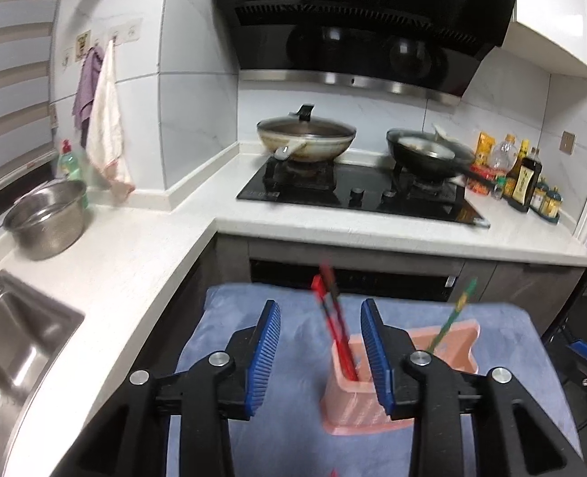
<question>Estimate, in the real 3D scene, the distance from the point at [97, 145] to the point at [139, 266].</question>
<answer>0.353 metres</answer>
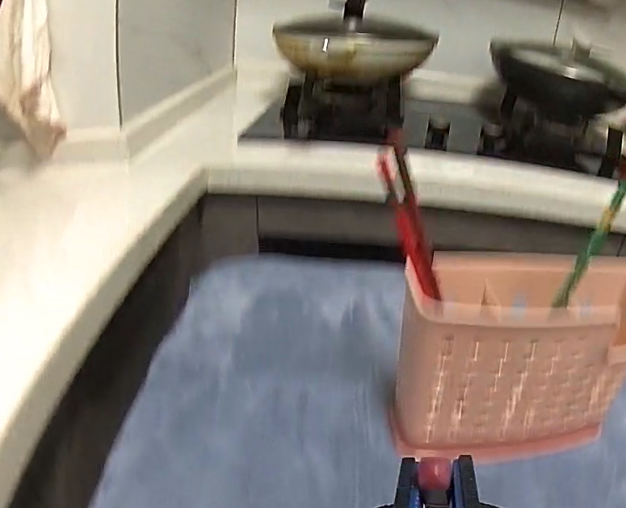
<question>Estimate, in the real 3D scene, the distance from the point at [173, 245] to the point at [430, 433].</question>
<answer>0.463 metres</answer>
